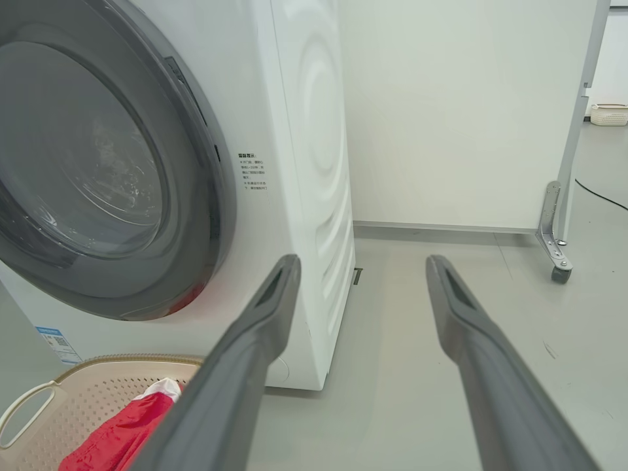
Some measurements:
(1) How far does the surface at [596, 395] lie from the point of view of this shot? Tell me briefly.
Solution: Somewhere near 20.0 inches.
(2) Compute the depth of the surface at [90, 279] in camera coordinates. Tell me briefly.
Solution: Maybe 21.7 inches.
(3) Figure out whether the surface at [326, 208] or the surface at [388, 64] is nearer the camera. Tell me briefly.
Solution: Should be the surface at [326, 208].
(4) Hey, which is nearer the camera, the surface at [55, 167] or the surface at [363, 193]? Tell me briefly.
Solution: The surface at [55, 167], I think.
